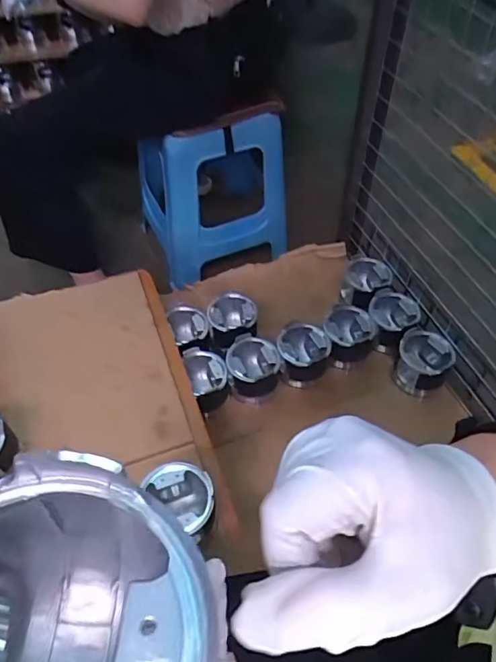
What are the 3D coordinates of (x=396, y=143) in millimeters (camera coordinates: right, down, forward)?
(292, -368, 1025)

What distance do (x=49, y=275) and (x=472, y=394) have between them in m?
0.974

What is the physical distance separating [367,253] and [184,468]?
689 millimetres

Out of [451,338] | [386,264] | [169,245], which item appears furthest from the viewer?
[169,245]

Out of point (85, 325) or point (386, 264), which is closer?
point (85, 325)

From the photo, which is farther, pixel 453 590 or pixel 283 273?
pixel 283 273

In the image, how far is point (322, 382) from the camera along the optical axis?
41.17 inches

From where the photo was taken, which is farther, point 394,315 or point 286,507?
point 394,315

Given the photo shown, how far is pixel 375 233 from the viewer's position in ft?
3.578

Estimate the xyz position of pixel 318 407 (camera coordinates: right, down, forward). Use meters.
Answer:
(0.142, 0.154, 1.052)

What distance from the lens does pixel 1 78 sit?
4.428 feet

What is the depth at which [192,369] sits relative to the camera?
0.951m

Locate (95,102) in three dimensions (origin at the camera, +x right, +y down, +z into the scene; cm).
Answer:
(-40.5, -60.4, 137.8)

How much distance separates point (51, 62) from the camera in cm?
136.3

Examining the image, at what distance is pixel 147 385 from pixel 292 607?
27.56 inches

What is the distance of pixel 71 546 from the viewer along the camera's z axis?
19.9cm

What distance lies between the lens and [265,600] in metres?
0.179

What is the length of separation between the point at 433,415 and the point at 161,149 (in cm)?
81.4

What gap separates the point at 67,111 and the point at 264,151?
1.967 feet

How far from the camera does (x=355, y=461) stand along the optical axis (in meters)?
0.200

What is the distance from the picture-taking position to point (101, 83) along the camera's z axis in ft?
4.267

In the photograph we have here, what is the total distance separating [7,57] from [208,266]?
76.2cm

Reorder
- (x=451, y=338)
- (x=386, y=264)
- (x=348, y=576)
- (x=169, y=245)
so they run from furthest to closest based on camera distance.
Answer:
(x=169, y=245), (x=386, y=264), (x=451, y=338), (x=348, y=576)
